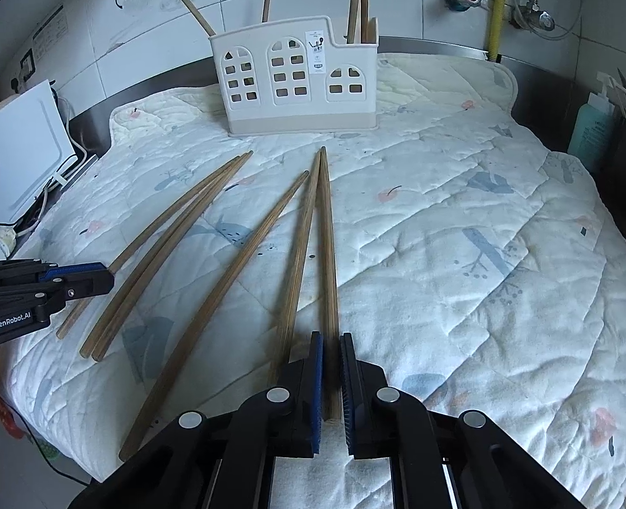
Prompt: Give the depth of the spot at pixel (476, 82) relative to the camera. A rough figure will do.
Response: 338 mm.

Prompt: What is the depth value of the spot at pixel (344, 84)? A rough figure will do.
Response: 270 mm.

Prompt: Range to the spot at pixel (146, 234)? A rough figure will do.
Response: 206 mm.

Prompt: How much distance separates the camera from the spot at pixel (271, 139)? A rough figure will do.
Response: 309 mm.

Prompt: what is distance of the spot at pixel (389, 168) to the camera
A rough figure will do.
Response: 232 mm.

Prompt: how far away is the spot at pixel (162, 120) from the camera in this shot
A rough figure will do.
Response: 447 mm.

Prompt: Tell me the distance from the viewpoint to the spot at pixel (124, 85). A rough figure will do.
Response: 426 mm.

